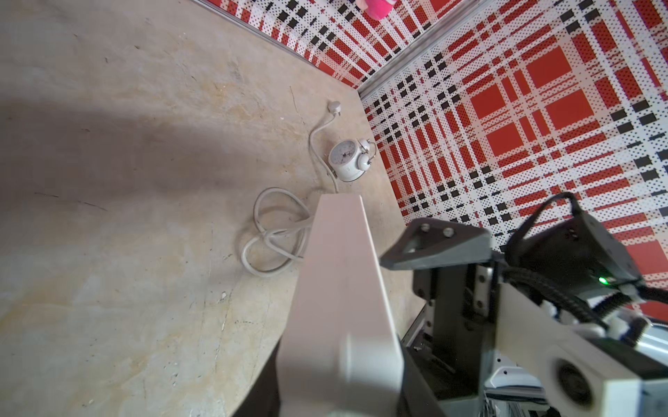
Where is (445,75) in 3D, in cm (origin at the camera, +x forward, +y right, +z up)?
(74.5, 34.1, 39.0)

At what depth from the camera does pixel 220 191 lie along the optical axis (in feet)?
1.095

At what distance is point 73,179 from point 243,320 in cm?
22.2

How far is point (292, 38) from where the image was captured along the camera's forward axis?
62.0 centimetres

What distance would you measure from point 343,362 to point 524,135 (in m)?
0.804

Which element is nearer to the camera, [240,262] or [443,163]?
[240,262]

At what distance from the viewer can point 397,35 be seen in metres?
0.720

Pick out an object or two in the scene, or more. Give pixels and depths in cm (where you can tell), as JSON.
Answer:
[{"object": "alarm clock", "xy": [347, 161], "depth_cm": 50.9}, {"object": "cord", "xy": [274, 235]}]

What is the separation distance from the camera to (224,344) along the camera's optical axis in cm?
27.6

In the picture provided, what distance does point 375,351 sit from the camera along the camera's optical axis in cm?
6.3

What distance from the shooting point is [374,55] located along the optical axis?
30.07 inches

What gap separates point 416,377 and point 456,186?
2.562ft

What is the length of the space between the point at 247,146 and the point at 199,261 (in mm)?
194

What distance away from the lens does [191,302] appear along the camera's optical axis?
0.265 m

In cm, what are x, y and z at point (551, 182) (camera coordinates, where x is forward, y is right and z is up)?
(61.9, 56.4, 5.8)

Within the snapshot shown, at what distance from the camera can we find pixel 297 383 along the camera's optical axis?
0.061m

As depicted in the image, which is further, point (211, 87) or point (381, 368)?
point (211, 87)

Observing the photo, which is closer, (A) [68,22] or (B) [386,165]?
(A) [68,22]
